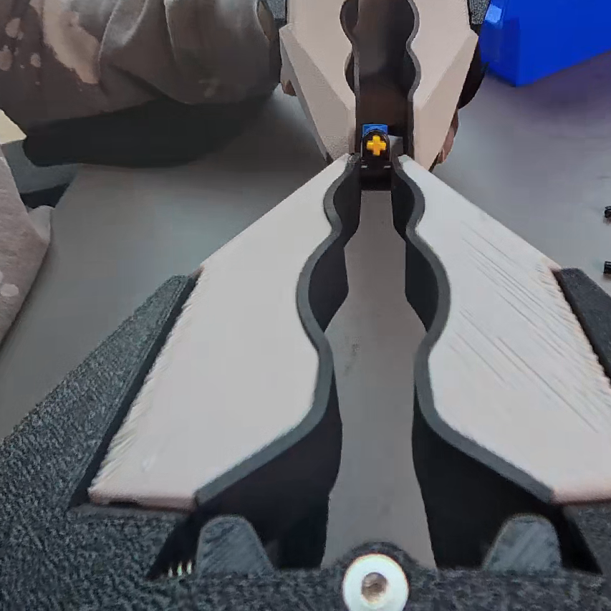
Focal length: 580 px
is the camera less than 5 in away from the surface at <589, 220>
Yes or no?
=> No.
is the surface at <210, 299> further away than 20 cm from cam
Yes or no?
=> No.
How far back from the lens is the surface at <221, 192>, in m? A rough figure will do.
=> Roughly 0.34 m from the viewpoint.
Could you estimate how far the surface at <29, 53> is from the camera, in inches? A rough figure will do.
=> The camera is 15 in from the surface at <29, 53>.
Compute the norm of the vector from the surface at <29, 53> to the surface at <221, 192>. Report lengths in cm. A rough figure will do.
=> My estimate is 16 cm.
